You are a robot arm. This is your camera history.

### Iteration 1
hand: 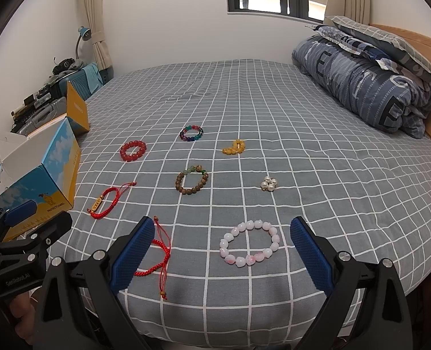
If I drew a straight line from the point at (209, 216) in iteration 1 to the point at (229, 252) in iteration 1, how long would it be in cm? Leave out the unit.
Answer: 6.3

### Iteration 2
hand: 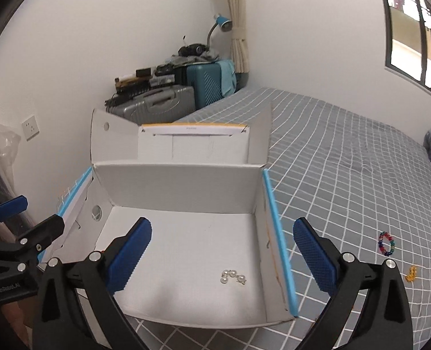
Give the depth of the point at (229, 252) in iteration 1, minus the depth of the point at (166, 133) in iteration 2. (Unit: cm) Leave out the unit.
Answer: -31.0
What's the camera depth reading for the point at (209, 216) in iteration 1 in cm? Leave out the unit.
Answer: 24.7
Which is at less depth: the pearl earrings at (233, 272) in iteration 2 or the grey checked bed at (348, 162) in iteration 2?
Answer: pearl earrings
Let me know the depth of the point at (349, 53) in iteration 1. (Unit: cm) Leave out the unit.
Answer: 47.8
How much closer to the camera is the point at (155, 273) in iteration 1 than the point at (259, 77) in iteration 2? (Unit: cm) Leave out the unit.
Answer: 93.6
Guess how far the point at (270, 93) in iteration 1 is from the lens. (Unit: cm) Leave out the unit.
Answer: 68.6
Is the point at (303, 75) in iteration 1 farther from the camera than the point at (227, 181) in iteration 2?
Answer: yep
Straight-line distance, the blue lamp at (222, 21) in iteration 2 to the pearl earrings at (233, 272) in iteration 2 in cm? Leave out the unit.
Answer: 135.3
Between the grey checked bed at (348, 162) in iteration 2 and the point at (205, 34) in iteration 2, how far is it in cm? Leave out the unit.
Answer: 126.0
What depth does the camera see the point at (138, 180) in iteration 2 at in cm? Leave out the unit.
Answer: 31.5
